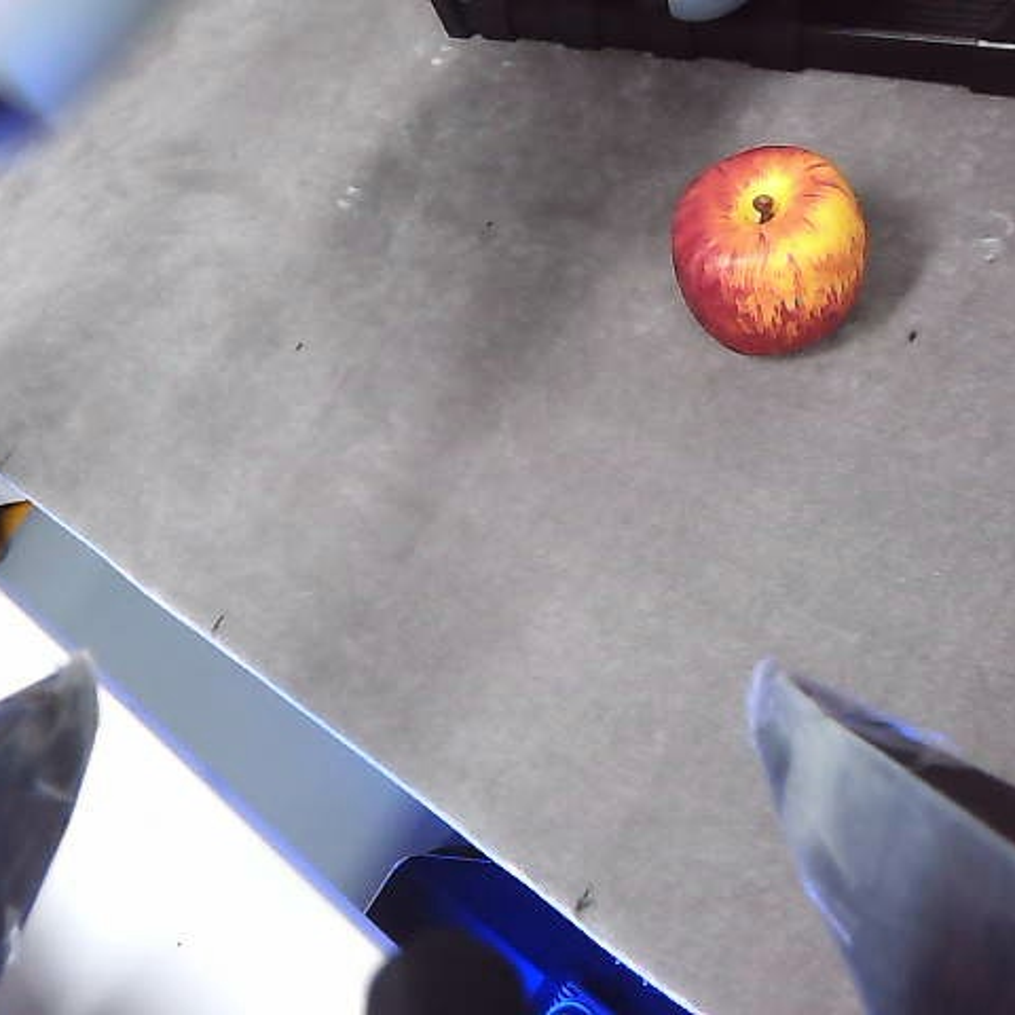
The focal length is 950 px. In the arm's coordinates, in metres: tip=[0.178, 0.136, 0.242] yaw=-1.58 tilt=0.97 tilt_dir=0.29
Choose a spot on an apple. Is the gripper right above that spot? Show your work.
Apple: at (768, 227)
Going straight down, the gripper lands at: (700, 917)
Error right in the image: about 0.066 m
Error up in the image: about 0.220 m
Image right, in the arm's axes = (cos(yaw), sin(yaw)) = (cos(-1.58), sin(-1.58)) = (-0.009, -1.000)
Image up, in the arm's axes = (-sin(yaw), cos(yaw)) = (1.000, -0.009)
Move = error right * image right + error up * image up = 0.066 * (-0.009, -1.000) + 0.220 * (1.000, -0.009) = (0.219, -0.068) m
Goal = tip + move = (0.178, 0.136) + (0.219, -0.068) = (0.397, 0.068) m
Distance to move = sqrt(0.219^2 + (-0.068)^2) = 0.229 m
Lined up (within 0.02 m)? 0.229 >= 0.02, so no
